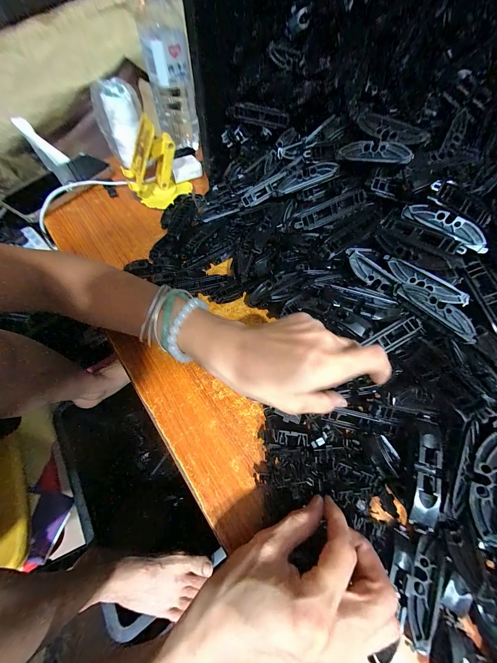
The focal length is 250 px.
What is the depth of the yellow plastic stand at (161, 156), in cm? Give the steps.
Edge pixels: (141, 116), (177, 197)
True span ≈ 13.9 cm
Span in pixels = √((177 − 141)² + (197 − 116)²) = 89 px
Depth = focal length × true span / span in pixels = 250 × 13.9 / 89 = 39.0 cm
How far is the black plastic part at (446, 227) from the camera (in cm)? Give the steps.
Edge pixels: (403, 208), (488, 249)
True span ≈ 9.1 cm
Span in pixels = √((488 − 403)² + (249 − 208)²) = 94 px
Depth = focal length × true span / span in pixels = 250 × 9.1 / 94 = 24.2 cm
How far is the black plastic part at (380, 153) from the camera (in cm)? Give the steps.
Edge pixels: (339, 150), (413, 153)
True span ≈ 8.1 cm
Span in pixels = √((413 − 339)² + (153 − 150)²) = 74 px
Depth = focal length × true span / span in pixels = 250 × 8.1 / 74 = 27.4 cm
